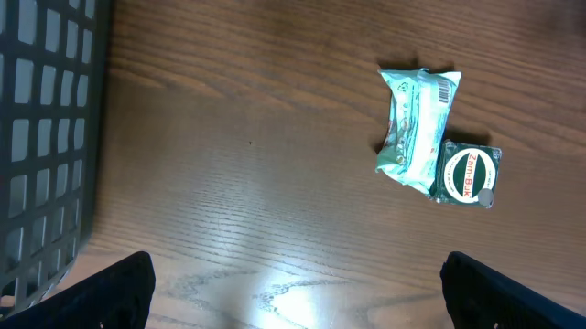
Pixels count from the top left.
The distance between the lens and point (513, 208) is 34 cm.
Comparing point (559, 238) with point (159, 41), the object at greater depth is point (559, 238).
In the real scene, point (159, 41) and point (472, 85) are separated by 33 cm, point to point.
